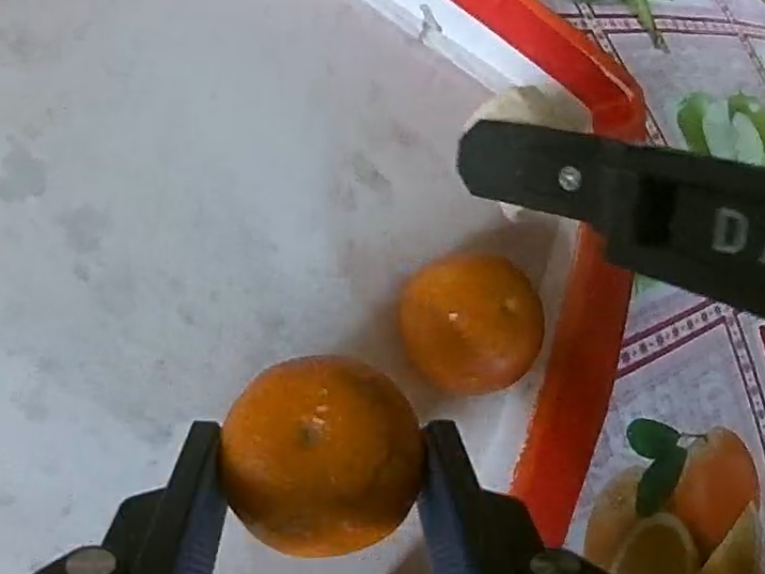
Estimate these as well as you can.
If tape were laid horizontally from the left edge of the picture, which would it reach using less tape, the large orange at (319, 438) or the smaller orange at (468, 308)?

the large orange

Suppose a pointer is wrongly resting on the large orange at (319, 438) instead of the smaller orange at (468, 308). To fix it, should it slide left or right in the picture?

right

